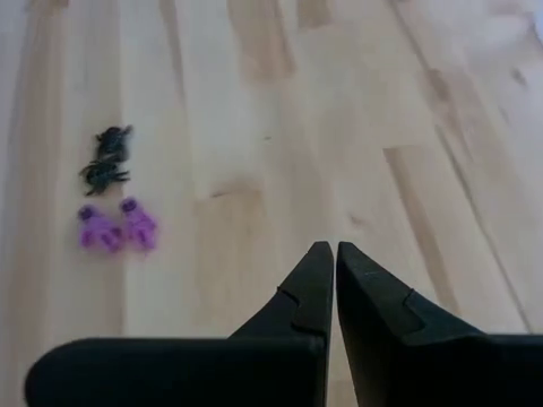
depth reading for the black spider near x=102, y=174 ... 24.1 cm
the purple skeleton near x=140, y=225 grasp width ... 1.7 cm
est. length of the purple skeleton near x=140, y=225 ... 3.2 cm
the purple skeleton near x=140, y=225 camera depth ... 22.0 cm
